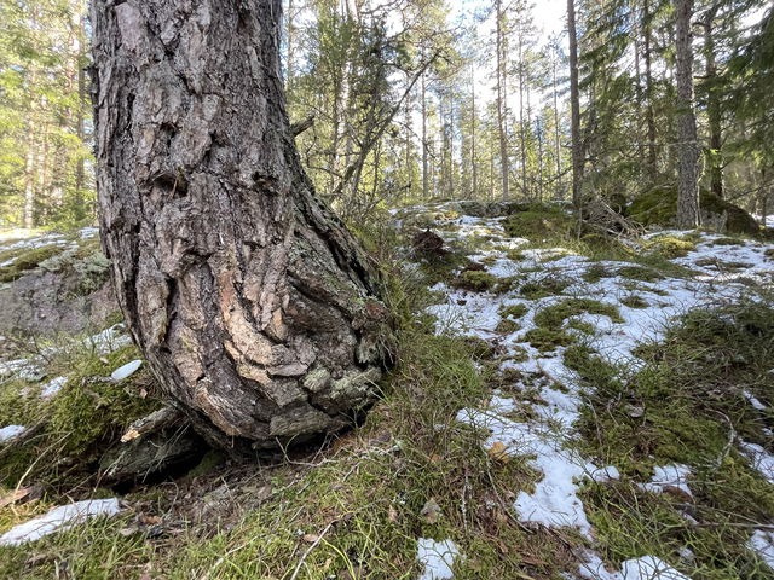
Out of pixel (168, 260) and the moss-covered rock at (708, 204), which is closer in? Going with pixel (168, 260).
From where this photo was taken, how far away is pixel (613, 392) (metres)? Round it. Roughly 1.4 m.
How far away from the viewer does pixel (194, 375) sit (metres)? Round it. It's roughly 1.3 m from the lens.
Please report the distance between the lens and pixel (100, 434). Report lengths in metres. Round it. Pixel (100, 434) sits about 1.4 m away.
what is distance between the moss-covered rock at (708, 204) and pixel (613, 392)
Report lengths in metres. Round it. My estimate is 4.5 m.
